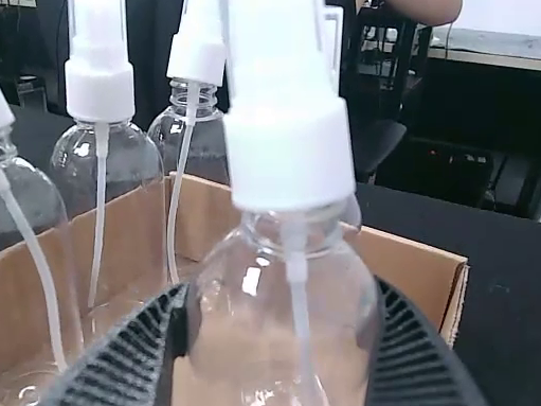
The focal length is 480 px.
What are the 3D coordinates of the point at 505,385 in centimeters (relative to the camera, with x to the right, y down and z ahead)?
(9.1, 7.1, 19.1)

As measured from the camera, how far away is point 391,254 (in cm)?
20.7

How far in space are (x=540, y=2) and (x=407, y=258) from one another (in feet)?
5.39

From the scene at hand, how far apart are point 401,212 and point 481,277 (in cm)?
6.4

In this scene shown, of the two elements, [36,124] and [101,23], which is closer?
[101,23]

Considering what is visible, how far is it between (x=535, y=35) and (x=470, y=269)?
1.58 meters

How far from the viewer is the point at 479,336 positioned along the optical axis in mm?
212

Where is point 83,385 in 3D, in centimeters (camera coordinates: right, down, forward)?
(-3.5, 3.4, 8.8)

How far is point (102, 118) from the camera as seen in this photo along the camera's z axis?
15.3 centimetres

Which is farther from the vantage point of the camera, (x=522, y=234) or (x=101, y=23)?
(x=522, y=234)

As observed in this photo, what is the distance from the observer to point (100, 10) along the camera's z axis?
0.14 metres

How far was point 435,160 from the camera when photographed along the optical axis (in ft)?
5.50

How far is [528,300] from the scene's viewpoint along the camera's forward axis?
23.5cm

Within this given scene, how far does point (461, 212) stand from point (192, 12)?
21.0cm

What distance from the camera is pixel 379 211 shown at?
297mm

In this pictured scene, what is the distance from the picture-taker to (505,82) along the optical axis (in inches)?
58.68
